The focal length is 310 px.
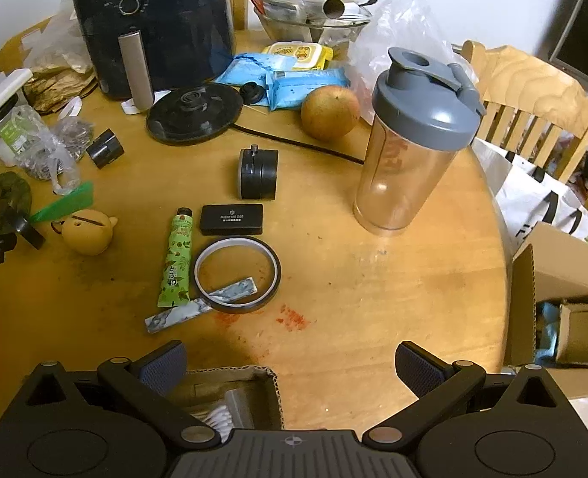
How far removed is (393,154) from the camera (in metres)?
0.258

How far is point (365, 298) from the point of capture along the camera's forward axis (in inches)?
12.71

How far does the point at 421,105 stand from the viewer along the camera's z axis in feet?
0.688

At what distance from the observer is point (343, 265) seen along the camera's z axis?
0.340 metres

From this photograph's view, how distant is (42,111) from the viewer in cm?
49.2

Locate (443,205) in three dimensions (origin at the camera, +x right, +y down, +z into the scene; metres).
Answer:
(0.197, -0.047, 0.390)

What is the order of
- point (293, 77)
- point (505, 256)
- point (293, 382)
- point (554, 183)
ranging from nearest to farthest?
point (293, 382) → point (505, 256) → point (293, 77) → point (554, 183)

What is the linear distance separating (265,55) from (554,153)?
68.2 centimetres

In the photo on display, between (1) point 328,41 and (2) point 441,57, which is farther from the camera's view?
(1) point 328,41

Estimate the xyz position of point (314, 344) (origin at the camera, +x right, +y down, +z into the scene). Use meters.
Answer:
(0.020, 0.101, 0.297)

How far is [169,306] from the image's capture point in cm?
30.4

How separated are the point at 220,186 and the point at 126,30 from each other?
30.1cm

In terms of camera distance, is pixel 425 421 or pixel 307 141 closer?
pixel 425 421

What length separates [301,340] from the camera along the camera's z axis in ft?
0.979

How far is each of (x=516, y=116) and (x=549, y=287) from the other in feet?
1.172

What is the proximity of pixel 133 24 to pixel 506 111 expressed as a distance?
67.2 cm

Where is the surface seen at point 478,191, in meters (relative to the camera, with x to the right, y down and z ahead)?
(0.267, -0.075, 0.408)

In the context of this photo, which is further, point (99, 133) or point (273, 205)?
point (99, 133)

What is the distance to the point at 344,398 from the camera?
0.271 meters

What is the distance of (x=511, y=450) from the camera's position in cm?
4.2

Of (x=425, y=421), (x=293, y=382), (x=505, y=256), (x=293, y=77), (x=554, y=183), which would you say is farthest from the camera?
(x=554, y=183)

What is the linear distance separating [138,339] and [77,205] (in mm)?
221

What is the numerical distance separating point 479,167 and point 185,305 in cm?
45.7
